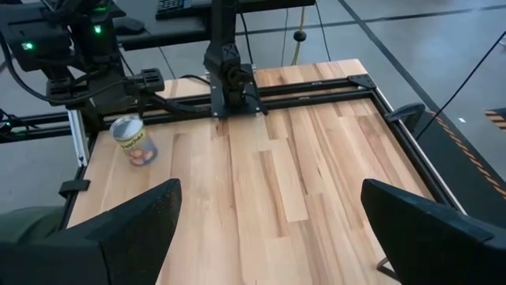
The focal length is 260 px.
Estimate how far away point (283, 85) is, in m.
0.733
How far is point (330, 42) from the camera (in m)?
2.556
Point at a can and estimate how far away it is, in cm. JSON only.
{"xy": [127, 130], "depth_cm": 53.1}
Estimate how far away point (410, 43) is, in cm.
246.7
